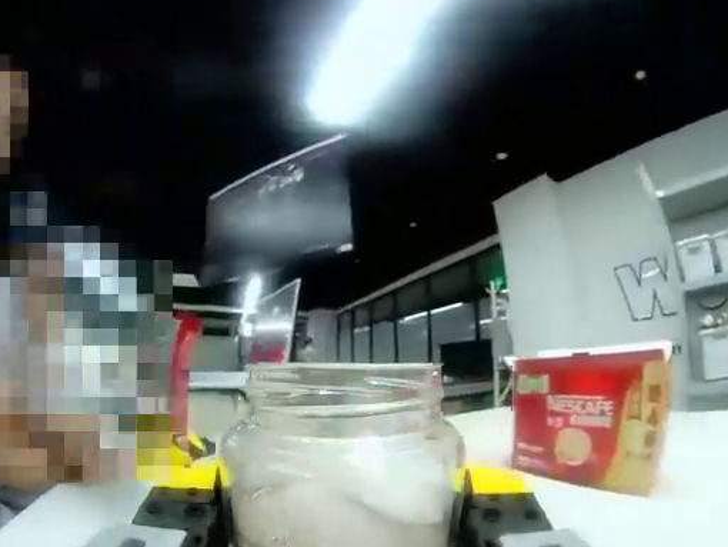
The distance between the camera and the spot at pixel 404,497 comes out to 2.4 inches.
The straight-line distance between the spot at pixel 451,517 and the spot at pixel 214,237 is 36.1 inches.
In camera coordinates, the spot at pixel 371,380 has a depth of 3.0 inches.
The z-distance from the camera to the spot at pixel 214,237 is 32.6 inches.
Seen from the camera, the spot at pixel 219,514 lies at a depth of 2.3 inches.
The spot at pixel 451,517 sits 2.6 inches from the camera.
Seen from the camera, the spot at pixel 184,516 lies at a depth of 1.9 inches.
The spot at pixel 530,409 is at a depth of 12.5 inches.
